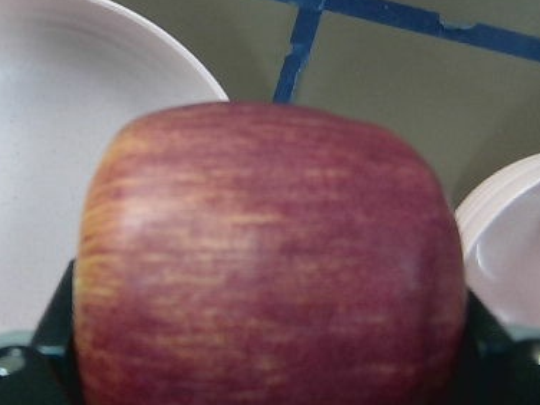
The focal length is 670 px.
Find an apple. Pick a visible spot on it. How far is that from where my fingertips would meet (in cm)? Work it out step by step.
Where the fingertips would meet: pixel (253, 289), depth: about 15.9 cm
Apple: pixel (269, 283), depth: about 11.4 cm
Forward = object depth - fingertip depth = 11.4 - 15.9 = -4.5 cm
Right of the fingertips: about -0.1 cm
Down from the fingertips: about -1.2 cm
Straight-line distance = sqrt(forward^2 + right^2 + down^2) = sqrt((-4.5)^2 + (-0.1)^2 + (-1.2)^2) = 4.7 cm
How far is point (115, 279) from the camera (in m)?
0.124
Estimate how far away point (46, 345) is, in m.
0.114
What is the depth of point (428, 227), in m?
0.118
